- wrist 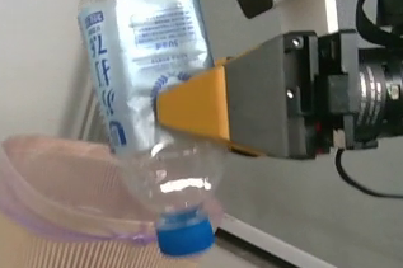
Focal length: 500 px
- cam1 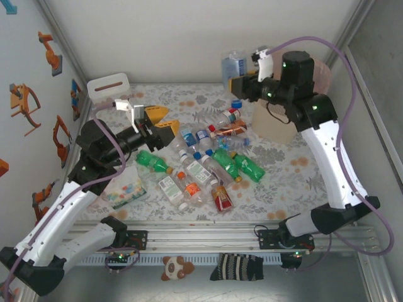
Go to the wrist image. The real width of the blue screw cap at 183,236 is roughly 0.03 m.
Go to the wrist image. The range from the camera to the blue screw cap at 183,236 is 0.28 m.
